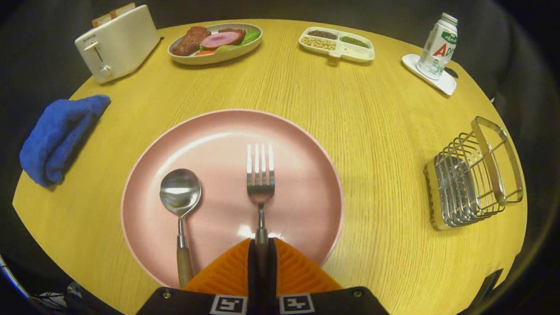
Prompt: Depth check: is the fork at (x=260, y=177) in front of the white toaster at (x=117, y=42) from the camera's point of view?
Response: yep

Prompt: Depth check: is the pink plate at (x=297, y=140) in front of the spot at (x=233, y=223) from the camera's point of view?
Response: nope

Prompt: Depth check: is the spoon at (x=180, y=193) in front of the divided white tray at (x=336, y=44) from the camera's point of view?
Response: yep

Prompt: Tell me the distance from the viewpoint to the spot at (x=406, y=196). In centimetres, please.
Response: 18.5cm

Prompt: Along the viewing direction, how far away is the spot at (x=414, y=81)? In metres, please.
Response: 0.315m

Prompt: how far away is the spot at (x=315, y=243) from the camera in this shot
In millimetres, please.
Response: 153mm

